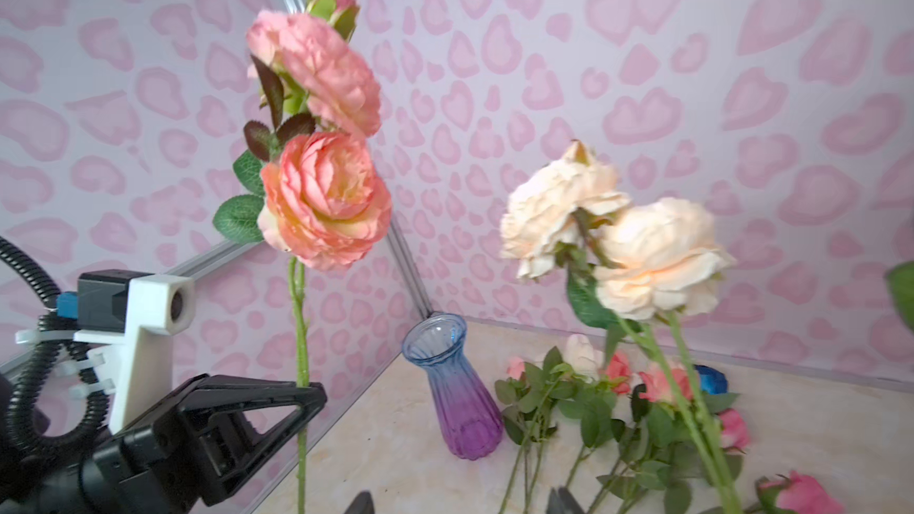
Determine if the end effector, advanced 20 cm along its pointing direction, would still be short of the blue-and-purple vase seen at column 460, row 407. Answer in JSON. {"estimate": true}
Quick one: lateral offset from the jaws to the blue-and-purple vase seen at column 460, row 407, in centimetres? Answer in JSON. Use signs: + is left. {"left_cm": -0.7}
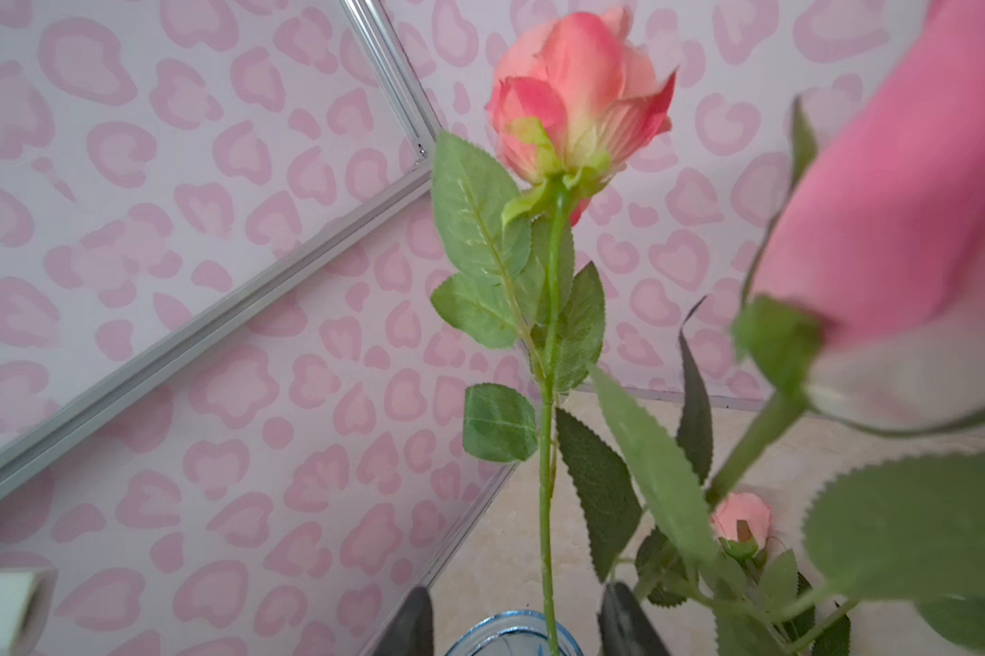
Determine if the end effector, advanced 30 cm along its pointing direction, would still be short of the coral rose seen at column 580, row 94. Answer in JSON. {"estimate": false}
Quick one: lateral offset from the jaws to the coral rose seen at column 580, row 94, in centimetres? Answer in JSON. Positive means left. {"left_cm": -2.8}
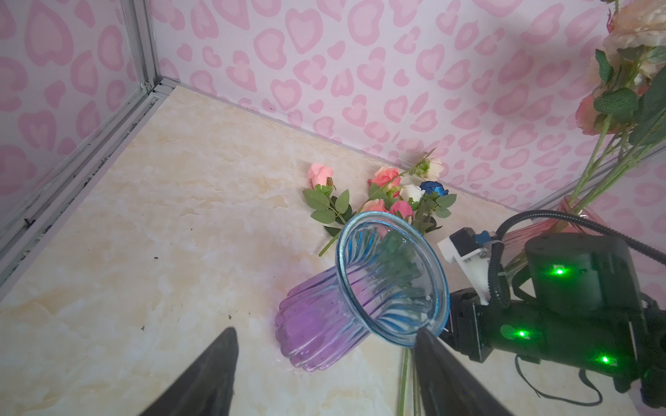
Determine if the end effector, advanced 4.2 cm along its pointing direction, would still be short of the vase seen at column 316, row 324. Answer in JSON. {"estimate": true}
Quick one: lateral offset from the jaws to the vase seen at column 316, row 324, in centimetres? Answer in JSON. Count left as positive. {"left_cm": 0.6}
